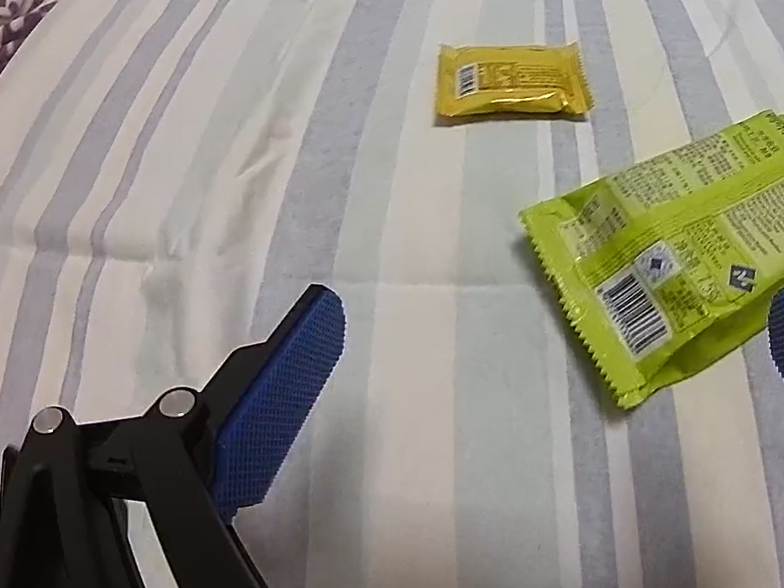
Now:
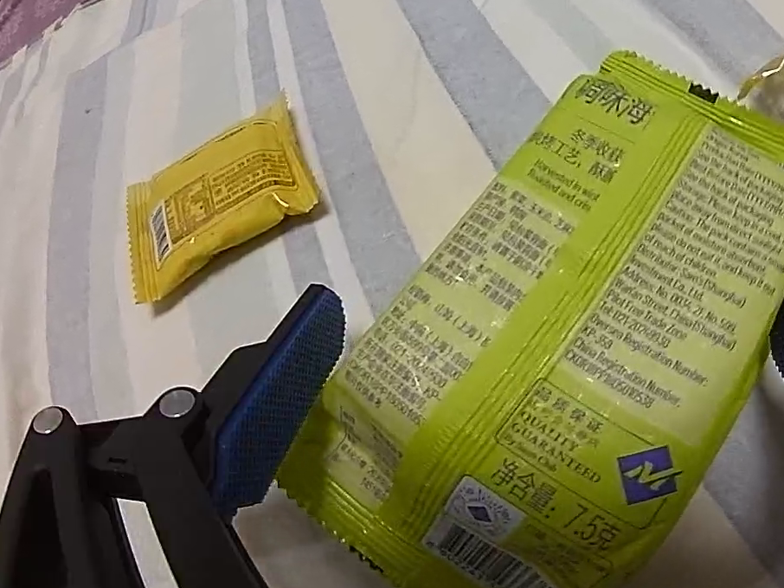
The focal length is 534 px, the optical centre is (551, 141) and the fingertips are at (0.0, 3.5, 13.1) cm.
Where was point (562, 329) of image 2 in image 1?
[726, 202]
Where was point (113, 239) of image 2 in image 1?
[412, 68]
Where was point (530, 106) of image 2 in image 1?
[722, 120]
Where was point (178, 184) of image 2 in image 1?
[491, 59]
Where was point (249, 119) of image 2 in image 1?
[547, 47]
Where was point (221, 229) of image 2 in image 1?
[518, 96]
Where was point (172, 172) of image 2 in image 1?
[484, 51]
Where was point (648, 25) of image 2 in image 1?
out of view
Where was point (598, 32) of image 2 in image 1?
[773, 101]
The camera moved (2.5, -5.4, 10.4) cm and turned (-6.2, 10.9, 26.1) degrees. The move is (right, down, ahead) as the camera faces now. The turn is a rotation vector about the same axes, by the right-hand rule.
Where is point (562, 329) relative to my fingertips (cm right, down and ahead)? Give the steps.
In image 1: (726, 202)
Lens distortion: small
With the camera's turn undone = (726, 202) rotated by (6.2, -10.9, -26.1) degrees = (618, 87)
Shift in y = 87 - 329 = -242 px
Pixels from centre = 87 - 141 = -54 px
Depth = (focal length * move down - pixels from centre * move ahead) / shift = (534 * (-5.4) - (-54) * 10.4) / (-242) = (-2883.6 - (-561.6)) / (-242) = -2322 / (-242) = 9.6 cm
Right of the camera = (x - centre x) * depth / focal length = (562 - 551) * 9.6 / 534 = 0.2 cm
Down from the camera = (y - centre y) * depth / focal length = (329 - 141) * 9.6 / 534 = 3.4 cm
Offset = (right, down, depth) - fingertips = (0.2, 3.4, 9.6) - (0.0, 3.5, 13.1) = (0.2, -0.1, -3.5) cm
Would closing now pinch that exact spot? maybe
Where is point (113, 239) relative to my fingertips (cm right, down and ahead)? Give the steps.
In image 1: (412, 68)
Lens distortion: too large to triangulate
Depth ~ 14.8 cm
Right of the camera ~ -16.5 cm
Down from the camera ~ 3.7 cm
Offset = (right, down, depth) - fingertips = (-16.5, 3.7, 14.8) - (0.0, 3.5, 13.1) = (-16.5, 0.2, 1.7) cm
Would closing now pinch that exact spot? no
